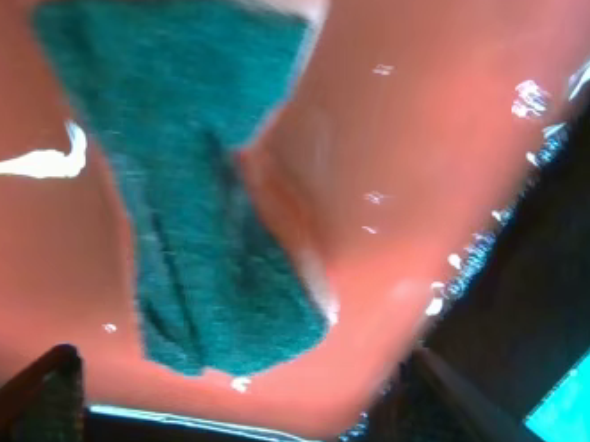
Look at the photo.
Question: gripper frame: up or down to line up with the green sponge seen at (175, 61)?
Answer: Go up.

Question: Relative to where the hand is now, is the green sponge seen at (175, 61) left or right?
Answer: That's left.

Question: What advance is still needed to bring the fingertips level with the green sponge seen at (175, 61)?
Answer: 4.0 cm.

